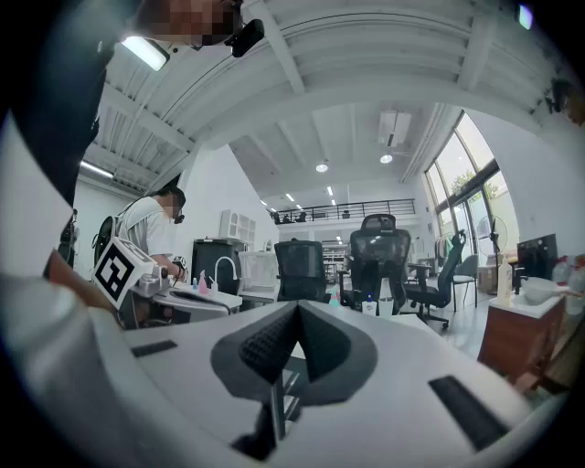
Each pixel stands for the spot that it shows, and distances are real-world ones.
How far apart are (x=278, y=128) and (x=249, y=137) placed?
1.064 m

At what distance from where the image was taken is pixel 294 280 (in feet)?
4.232

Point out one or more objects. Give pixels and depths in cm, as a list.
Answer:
- railed mezzanine [338,212]: 614.3 cm

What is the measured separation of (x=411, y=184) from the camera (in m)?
4.886

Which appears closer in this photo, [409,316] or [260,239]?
[409,316]

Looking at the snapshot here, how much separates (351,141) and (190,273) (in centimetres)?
597.8

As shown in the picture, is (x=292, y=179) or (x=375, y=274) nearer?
(x=375, y=274)

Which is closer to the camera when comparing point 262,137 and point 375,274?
point 375,274

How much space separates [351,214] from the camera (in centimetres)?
596.4

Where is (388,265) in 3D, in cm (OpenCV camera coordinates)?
(72.7, 26.4, 98.6)

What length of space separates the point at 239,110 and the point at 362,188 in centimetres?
587.2

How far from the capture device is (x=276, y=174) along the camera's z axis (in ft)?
20.529

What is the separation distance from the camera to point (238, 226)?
307.8 centimetres

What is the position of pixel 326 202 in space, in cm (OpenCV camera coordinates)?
(139.2, -147.3, 650.1)

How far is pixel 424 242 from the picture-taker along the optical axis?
14.278ft

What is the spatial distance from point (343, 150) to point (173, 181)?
5.683 m

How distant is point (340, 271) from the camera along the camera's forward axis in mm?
1251

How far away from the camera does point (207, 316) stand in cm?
15.0
